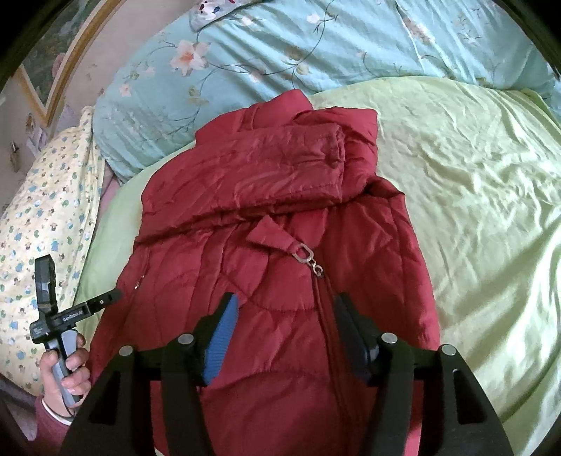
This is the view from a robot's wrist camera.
1. Where in the image do you see the jacket, and how far from the camera (in centimetres)? Answer "missing" if you can't see it.
(266, 218), 24.7 cm
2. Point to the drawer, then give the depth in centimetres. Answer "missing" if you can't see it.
missing
